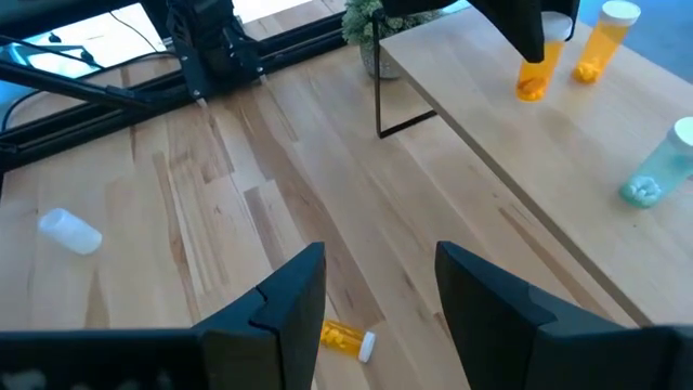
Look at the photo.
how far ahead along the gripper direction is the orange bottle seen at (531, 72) Looks like 196 mm.
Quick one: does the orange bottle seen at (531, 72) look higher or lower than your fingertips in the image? The orange bottle seen at (531, 72) is higher in the image.
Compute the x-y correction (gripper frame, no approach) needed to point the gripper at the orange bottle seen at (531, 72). Move 130 mm to the right and 50 mm up.
